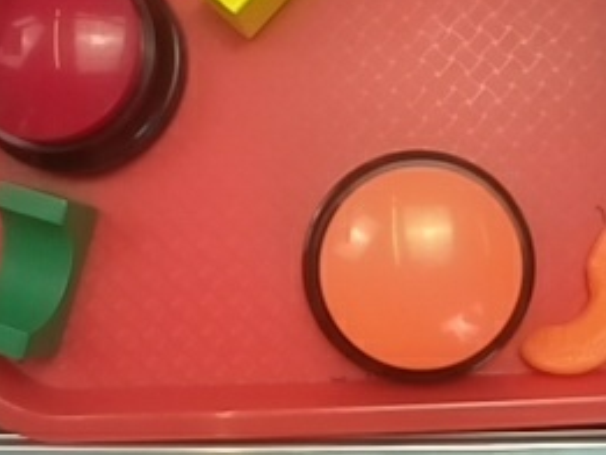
Q: What's the z-distance of the surface at (x=293, y=388) from the camera?
A: 29.6 cm
Q: Depth-wise, which is further back, the surface at (x=323, y=31) or the surface at (x=502, y=337)?
A: The surface at (x=323, y=31)
Q: depth from camera for the surface at (x=423, y=40)
A: 30.4 cm
Q: Along the viewing direction, how far away is the surface at (x=31, y=89)?
A: 28.7 cm
